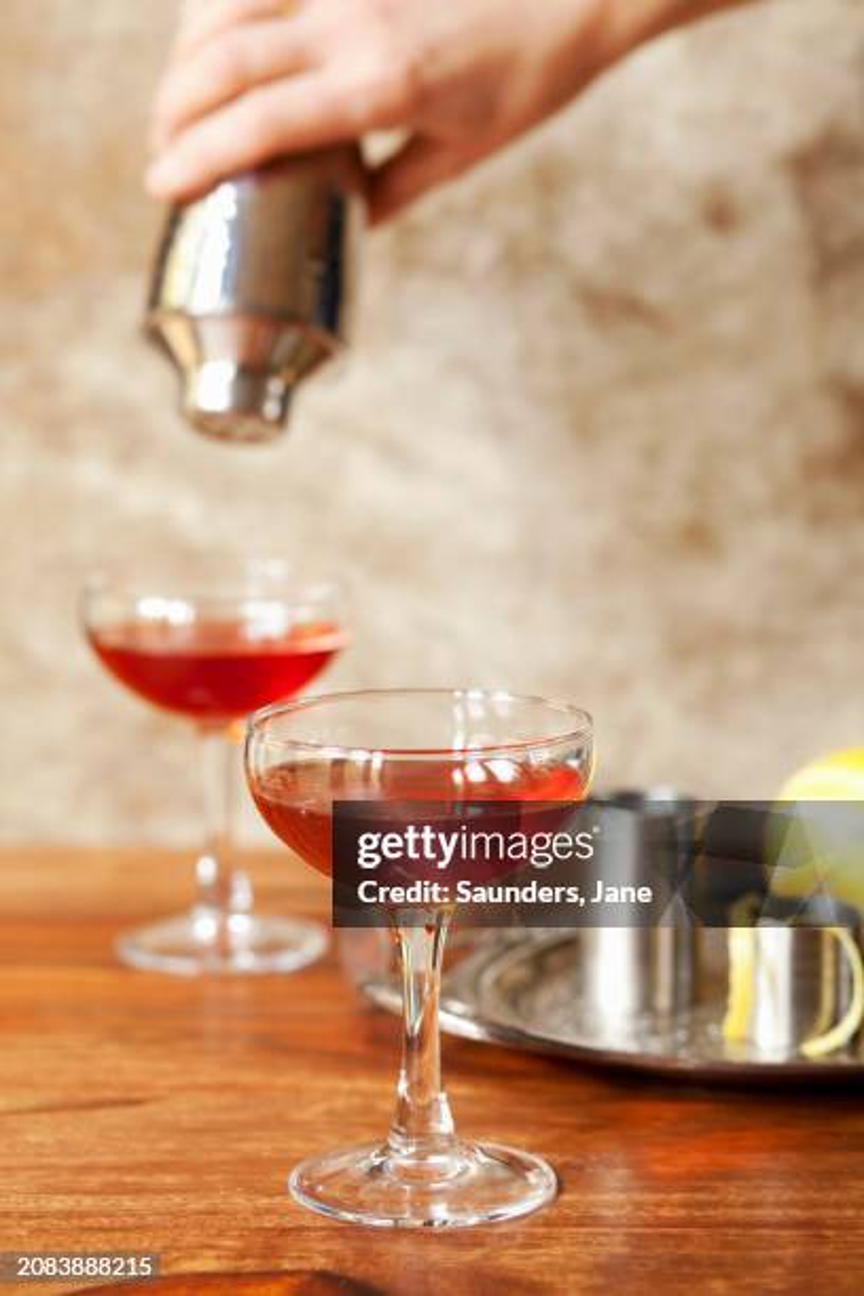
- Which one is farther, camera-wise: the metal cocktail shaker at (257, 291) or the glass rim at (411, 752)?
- the metal cocktail shaker
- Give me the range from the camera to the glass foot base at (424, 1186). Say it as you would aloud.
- seventy-two centimetres
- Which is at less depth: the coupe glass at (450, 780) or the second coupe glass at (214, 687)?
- the coupe glass
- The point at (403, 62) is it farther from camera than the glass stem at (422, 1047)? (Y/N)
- Y
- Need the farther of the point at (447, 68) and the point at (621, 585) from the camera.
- the point at (621, 585)
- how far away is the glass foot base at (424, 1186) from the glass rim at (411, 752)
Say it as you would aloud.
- twelve centimetres
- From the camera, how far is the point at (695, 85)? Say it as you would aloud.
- one hundred twenty-four centimetres
